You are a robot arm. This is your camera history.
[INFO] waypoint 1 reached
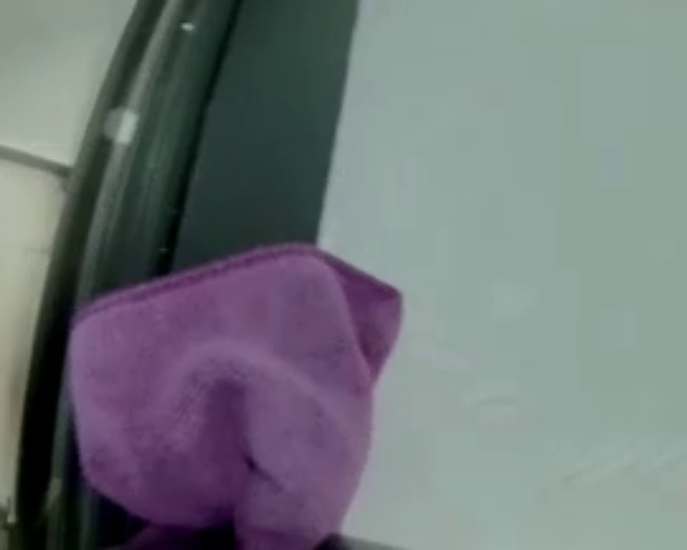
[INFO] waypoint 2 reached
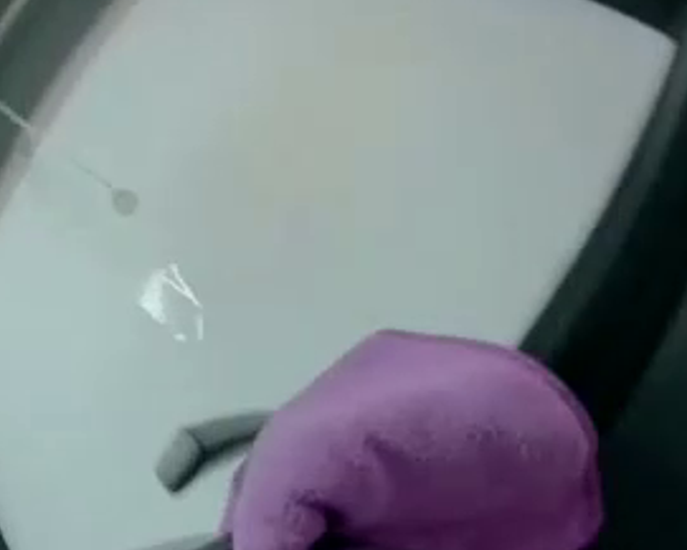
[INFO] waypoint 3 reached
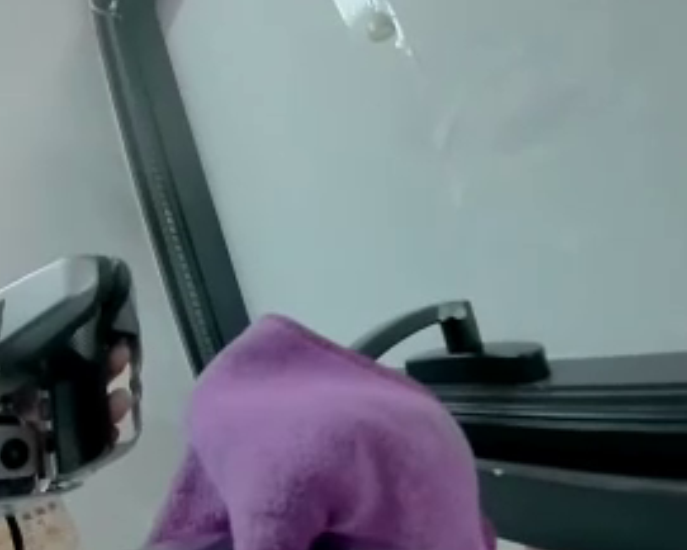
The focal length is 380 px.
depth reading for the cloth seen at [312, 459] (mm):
88
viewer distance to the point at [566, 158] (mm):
260
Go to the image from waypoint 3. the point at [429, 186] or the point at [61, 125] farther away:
point at [61, 125]
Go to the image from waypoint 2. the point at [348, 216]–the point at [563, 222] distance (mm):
147
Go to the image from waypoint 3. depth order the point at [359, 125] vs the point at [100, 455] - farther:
point at [359, 125]
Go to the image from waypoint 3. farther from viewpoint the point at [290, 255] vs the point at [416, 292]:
point at [290, 255]
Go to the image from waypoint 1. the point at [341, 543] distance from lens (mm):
82
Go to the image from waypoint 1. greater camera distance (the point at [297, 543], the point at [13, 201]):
point at [13, 201]
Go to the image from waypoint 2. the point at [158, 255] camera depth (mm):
332
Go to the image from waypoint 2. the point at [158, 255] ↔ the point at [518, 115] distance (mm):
322
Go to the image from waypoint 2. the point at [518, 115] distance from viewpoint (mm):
279
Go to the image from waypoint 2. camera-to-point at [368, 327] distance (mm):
254
